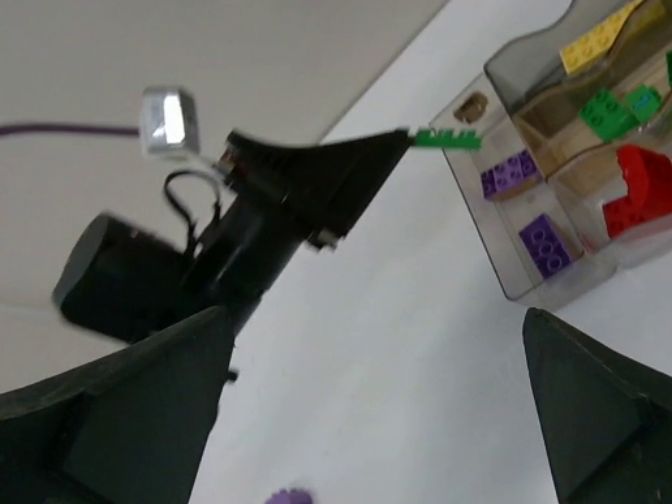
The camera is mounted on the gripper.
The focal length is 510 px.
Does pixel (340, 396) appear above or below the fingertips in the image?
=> below
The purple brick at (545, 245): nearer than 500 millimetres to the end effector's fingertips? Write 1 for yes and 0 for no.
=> 1
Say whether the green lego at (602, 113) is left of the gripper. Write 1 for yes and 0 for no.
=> 0
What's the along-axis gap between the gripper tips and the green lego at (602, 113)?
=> 0.303 metres
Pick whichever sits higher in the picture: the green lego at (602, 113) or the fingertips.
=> the green lego at (602, 113)
